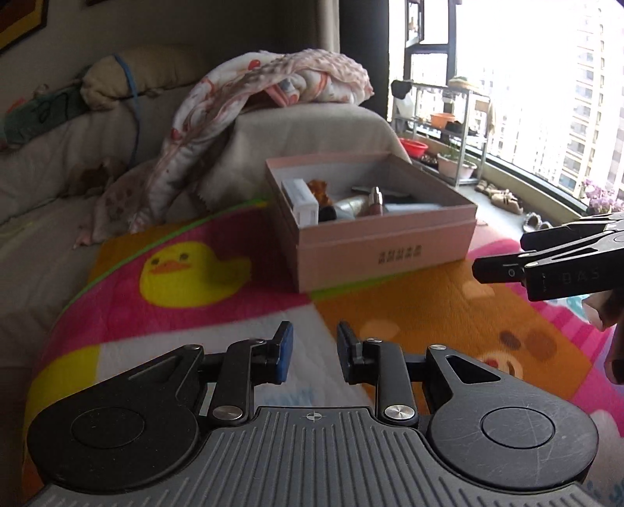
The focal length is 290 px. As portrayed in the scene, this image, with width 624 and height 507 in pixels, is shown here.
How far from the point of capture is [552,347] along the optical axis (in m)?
0.185

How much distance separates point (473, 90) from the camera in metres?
1.554

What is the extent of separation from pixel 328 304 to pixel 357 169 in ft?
0.773

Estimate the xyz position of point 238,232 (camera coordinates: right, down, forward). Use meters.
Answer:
(-0.089, -0.030, 0.344)

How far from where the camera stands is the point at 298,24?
2.092ft

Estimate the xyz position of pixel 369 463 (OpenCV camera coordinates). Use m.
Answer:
(0.011, 0.040, 0.045)

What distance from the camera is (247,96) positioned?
15.12 inches

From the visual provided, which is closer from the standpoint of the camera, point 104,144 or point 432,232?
point 432,232

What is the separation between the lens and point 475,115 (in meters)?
1.790

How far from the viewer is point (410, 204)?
339mm

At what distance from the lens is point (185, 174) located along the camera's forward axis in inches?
16.53

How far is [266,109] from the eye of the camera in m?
0.412

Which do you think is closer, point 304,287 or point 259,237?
point 304,287

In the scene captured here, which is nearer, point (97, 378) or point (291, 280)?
point (97, 378)

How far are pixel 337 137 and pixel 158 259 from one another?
0.308 metres

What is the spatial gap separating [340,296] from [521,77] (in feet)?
8.118

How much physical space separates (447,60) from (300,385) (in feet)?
9.330

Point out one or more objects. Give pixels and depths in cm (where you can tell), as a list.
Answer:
- yellow duck [191,275]: 27.5 cm
- balcony flowers [601,195]
